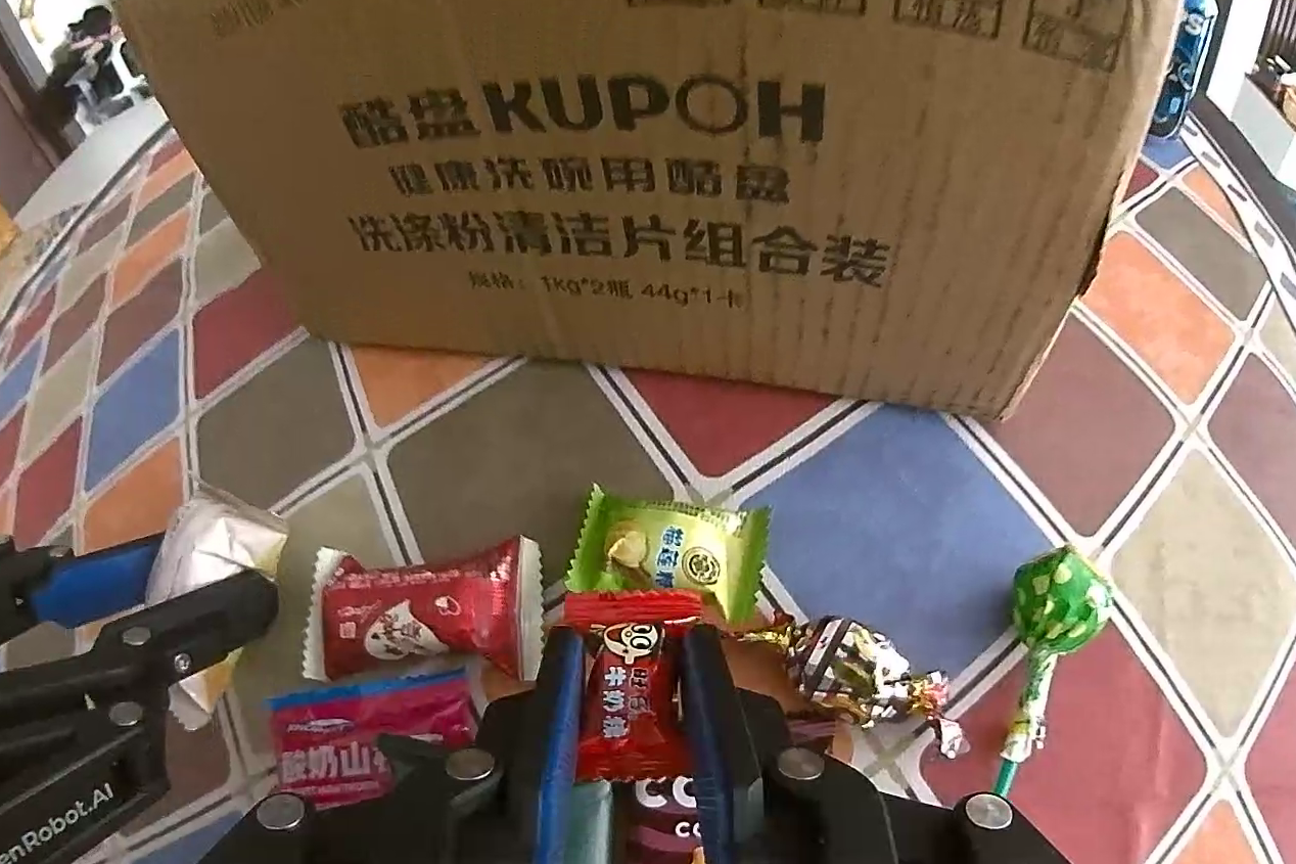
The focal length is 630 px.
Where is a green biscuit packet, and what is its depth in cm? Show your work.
Pixel: (631, 543)
Endpoints: (580, 533), (760, 567)
Apparent span = √((760 - 580)² + (567 - 533)²) = 183 px
Physical span ≈ 4.2 cm
Distance from the camera = focal length × physical span / apparent span = 630 × 4.2 / 183 = 14.5 cm
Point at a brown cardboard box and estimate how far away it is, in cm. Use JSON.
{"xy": [767, 77], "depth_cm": 8.8}
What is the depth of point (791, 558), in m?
0.146
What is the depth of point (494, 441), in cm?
17.6
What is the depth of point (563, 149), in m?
0.112
